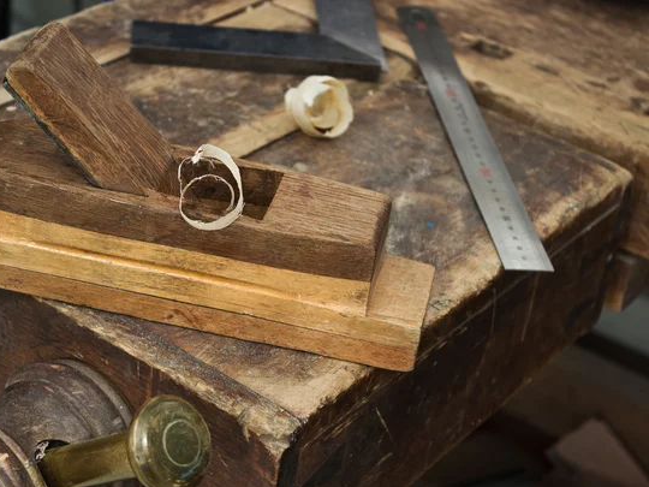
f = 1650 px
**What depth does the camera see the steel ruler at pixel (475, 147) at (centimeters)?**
The depth is 93.6 cm.

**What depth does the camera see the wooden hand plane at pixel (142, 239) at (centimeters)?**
The depth is 75.8 cm.

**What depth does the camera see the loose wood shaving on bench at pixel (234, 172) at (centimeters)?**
The depth is 76.3 cm.

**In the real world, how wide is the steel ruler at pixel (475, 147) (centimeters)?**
About 2.2 cm.

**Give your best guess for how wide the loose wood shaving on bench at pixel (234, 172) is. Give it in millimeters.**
29 mm wide.

